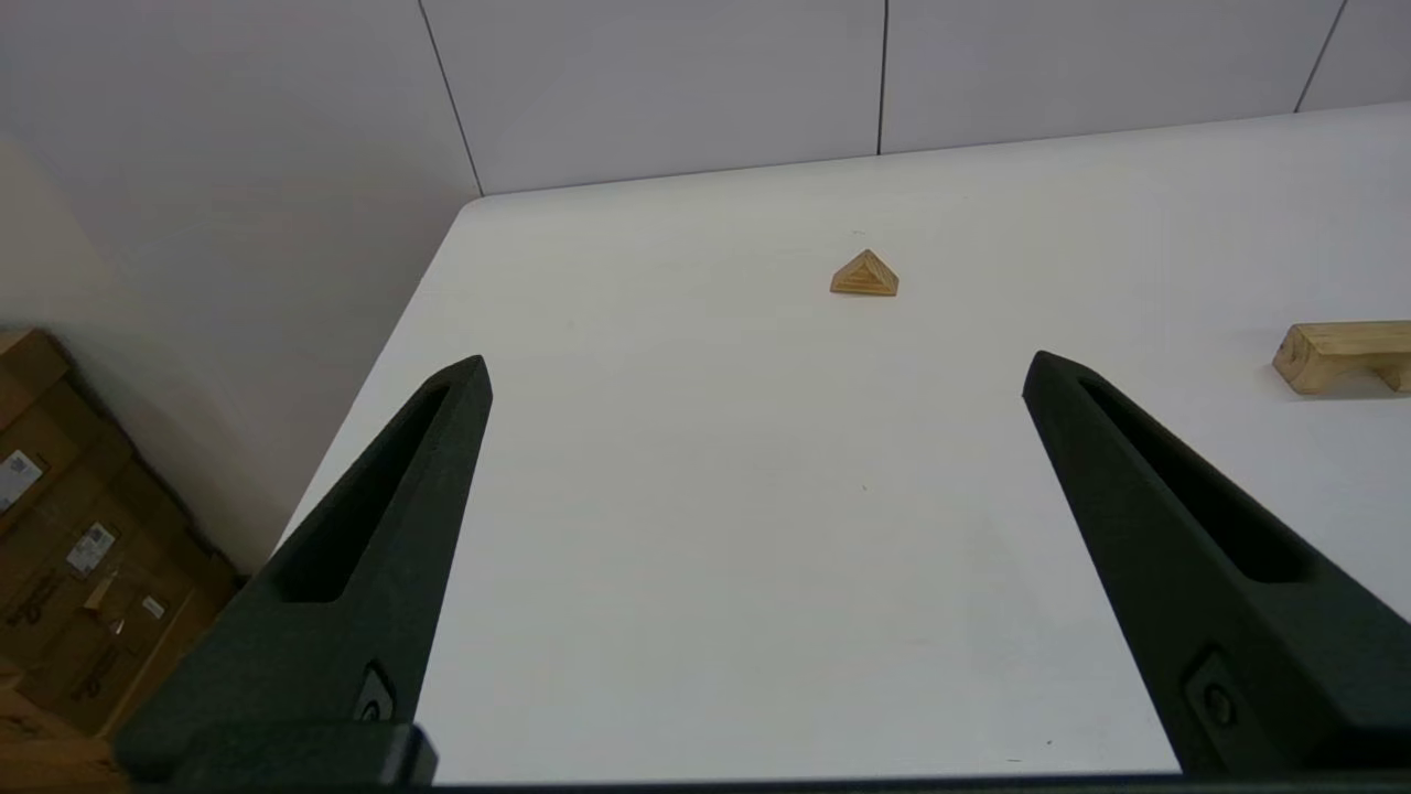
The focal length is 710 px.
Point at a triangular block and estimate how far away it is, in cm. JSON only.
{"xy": [864, 275], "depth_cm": 51.6}
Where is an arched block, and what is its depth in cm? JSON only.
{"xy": [1339, 355], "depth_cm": 38.2}
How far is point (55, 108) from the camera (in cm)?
65.3
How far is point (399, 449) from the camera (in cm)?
9.5
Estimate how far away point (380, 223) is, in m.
0.741
